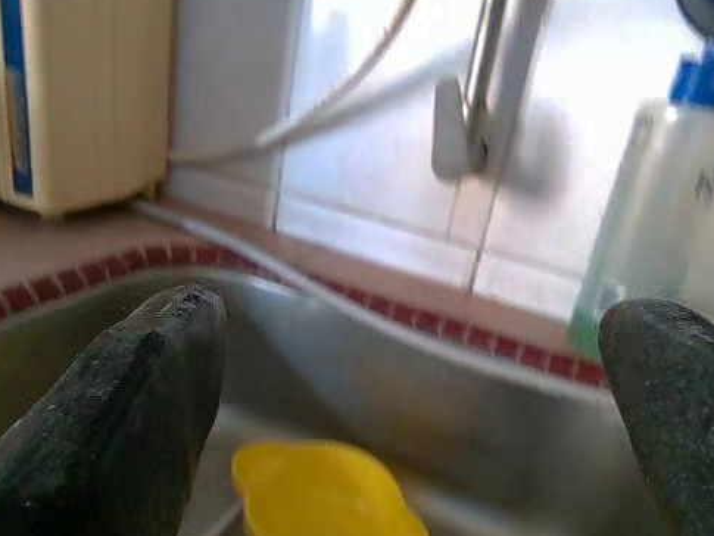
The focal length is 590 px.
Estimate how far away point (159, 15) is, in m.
0.499
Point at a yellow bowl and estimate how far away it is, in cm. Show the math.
Pixel: (323, 520)
Edge pixels: (244, 533), (402, 495)
Span in pixels = sqrt((402 - 244)**2 + (533 - 495)**2) = 163 px
Real span ~ 11.1 cm
Distance = focal length * real span / span in pixels = 590 * 11.1 / 163 = 40.2 cm
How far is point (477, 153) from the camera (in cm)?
43.3
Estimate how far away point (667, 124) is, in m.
0.366
